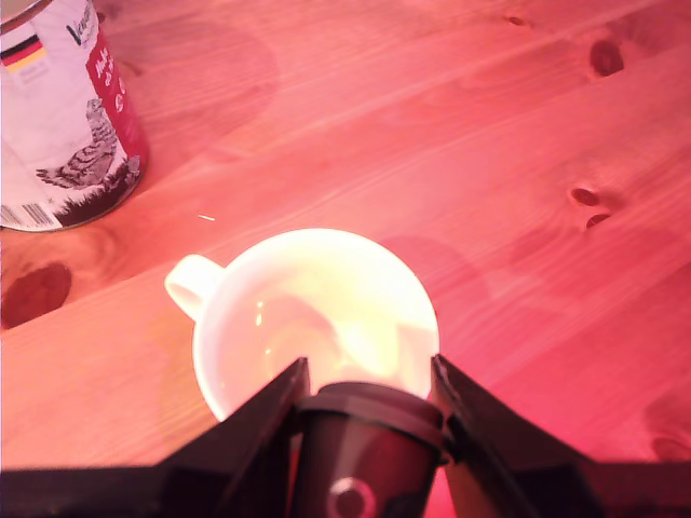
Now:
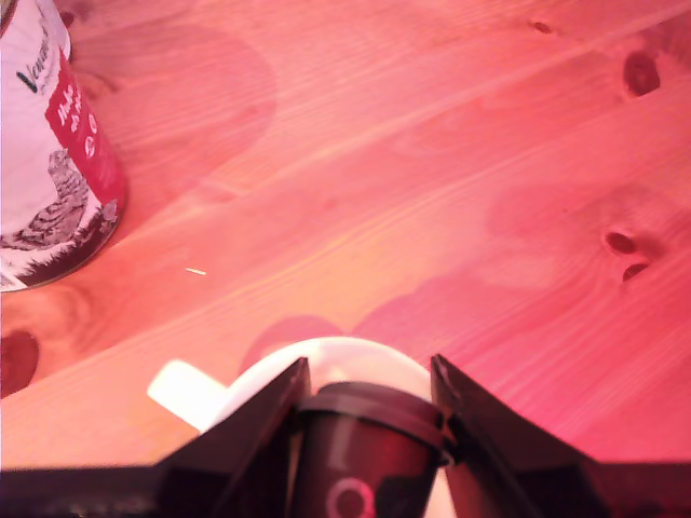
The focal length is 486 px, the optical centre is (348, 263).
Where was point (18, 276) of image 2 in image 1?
[56, 214]
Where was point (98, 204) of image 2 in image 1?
[125, 155]
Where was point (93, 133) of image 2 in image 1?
[122, 93]
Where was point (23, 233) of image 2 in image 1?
[63, 170]
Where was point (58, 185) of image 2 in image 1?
[93, 130]
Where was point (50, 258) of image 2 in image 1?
[83, 199]
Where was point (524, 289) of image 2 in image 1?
[496, 234]
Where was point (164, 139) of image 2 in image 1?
[180, 113]
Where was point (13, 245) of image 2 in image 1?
[54, 181]
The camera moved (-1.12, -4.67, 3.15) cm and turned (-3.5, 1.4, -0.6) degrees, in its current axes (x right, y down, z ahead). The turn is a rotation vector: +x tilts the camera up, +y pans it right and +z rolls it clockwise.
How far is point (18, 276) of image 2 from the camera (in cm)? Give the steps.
Same point in image 1: (56, 214)
Lens distortion: small
Without the rotation = (56, 214) rotated by (3.5, -1.4, 0.6) degrees = (38, 180)
Shift in y = 180 − 276 = -96 px
Pixels from centre = 180 − 263 = -83 px
Depth = (focal length × move down − pixels from centre × move ahead) ÷ shift = (486 × (-4.67) − (-83) × 3.15) ÷ (-96) = (-2269.62 − (-261.45)) ÷ (-96) = -2008.17 ÷ (-96) = 20.9 cm
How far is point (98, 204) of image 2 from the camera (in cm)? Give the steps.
Same point in image 1: (125, 155)
Lens distortion: small
Without the rotation = (125, 155) rotated by (3.5, -1.4, 0.6) degrees = (108, 119)
Shift in y = 119 − 204 = -85 px
Pixels from centre = 119 − 263 = -144 px
Depth = (focal length × move down − pixels from centre × move ahead) ÷ shift = (486 × (-4.67) − (-144) × 3.15) ÷ (-85) = (-2269.62 − (-453.6)) ÷ (-85) = -1816.02 ÷ (-85) = 21.4 cm
